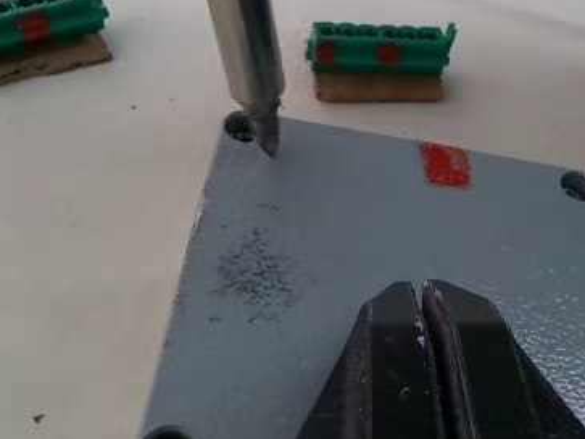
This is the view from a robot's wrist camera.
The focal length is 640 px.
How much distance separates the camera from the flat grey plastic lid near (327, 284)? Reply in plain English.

Looks like 104 mm.

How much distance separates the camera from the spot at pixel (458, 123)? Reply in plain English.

Looks like 210 mm.

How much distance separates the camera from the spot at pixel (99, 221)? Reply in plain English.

Looks like 174 mm.

